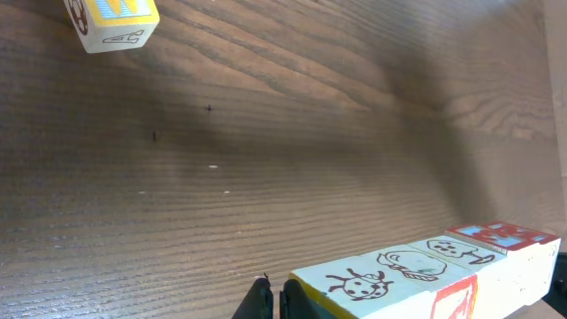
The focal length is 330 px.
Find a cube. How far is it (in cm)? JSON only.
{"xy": [110, 20], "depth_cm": 14.3}
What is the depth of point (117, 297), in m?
0.162
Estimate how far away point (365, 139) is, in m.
0.292
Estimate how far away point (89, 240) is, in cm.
15.6
